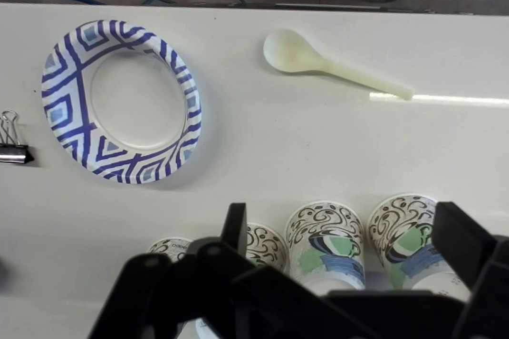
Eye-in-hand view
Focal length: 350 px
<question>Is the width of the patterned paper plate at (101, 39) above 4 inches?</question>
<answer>yes</answer>
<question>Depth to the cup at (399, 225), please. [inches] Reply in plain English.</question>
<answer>Measured from the camera, the cup at (399, 225) is 12.9 inches away.</answer>
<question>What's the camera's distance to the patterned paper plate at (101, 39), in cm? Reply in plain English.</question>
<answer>Measured from the camera, the patterned paper plate at (101, 39) is 32.1 centimetres away.</answer>
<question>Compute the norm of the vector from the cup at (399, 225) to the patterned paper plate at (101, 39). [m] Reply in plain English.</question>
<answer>The distance separating the cup at (399, 225) and the patterned paper plate at (101, 39) is roughly 0.326 metres.</answer>
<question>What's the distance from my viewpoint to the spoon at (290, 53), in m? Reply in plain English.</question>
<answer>The spoon at (290, 53) has a depth from the camera of 0.324 metres.</answer>
